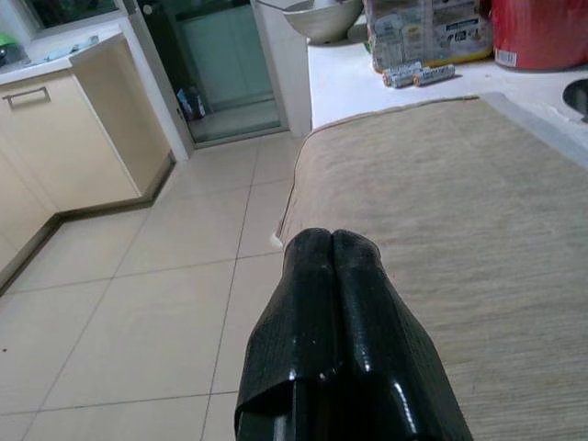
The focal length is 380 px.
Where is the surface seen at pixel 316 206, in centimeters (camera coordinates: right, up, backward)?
(1.4, 1.1, -28.1)

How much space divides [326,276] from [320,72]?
21.43 inches

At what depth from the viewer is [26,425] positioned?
3.419 ft

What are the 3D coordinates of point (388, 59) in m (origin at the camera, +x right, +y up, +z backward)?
(0.117, 0.210, -0.478)

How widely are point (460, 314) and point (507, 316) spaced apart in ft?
0.066

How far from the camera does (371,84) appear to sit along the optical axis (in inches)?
18.46

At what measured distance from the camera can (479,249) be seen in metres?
0.206

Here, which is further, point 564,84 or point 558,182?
point 564,84

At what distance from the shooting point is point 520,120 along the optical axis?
31.5 centimetres

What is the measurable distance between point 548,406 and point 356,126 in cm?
28.8

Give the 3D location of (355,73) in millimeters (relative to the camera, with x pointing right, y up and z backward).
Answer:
(80, 209, -519)

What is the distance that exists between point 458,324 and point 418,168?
146mm

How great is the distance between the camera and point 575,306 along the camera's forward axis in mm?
167

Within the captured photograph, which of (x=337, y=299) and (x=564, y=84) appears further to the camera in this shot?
(x=564, y=84)

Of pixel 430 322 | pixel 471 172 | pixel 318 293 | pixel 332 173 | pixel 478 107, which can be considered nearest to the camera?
pixel 318 293

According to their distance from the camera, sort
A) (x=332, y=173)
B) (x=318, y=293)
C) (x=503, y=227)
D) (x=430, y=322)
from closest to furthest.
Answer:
1. (x=318, y=293)
2. (x=430, y=322)
3. (x=503, y=227)
4. (x=332, y=173)

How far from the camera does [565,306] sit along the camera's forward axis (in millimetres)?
168

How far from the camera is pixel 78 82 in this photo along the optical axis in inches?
55.04

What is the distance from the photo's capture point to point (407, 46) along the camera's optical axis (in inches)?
18.19

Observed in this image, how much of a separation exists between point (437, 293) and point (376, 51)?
1.272 ft

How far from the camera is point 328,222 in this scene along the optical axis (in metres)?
0.256

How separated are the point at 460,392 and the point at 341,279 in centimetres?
10.8

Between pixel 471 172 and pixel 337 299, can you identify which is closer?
pixel 337 299
